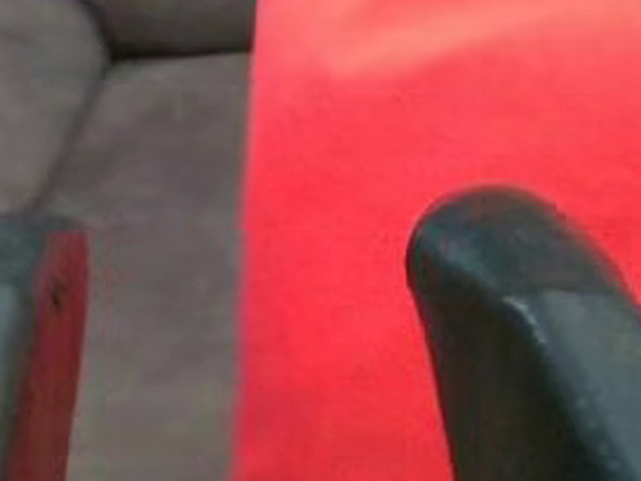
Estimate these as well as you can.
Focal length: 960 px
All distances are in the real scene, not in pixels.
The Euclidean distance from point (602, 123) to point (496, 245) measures 63 mm.
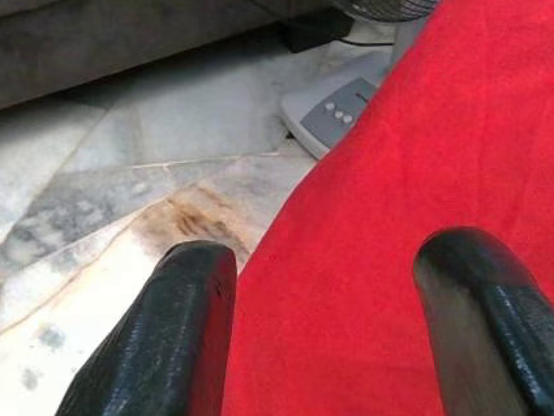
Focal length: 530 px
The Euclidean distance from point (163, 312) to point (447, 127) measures 266 mm.
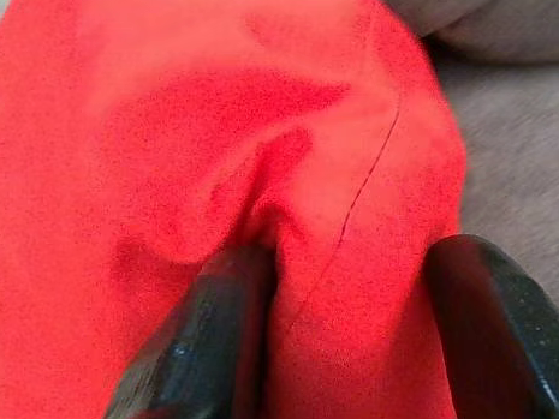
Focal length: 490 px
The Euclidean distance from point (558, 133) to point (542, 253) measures 34 mm.
